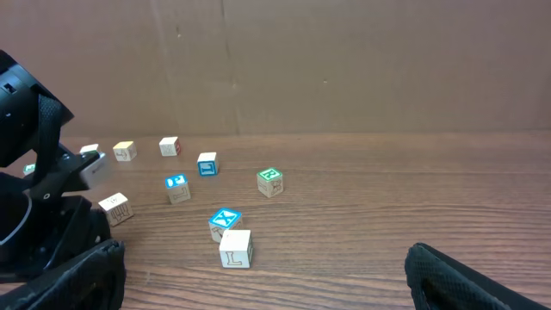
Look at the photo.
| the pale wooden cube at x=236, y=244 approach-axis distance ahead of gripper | 16 cm |
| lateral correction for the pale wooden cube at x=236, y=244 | Left |
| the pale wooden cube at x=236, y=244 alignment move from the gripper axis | Left: 4 cm and down: 14 cm |
